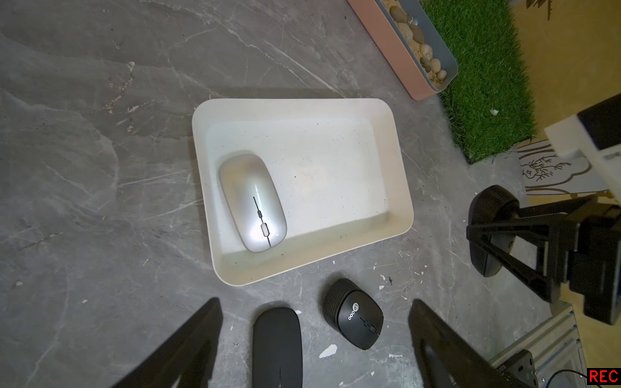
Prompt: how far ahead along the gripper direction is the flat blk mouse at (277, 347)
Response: 8.1 cm

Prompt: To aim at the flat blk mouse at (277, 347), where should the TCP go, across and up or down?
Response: left 3.8 cm and down 17.0 cm

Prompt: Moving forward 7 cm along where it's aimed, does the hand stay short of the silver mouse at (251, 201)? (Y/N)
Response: Y

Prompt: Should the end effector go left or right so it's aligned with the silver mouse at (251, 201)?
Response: left

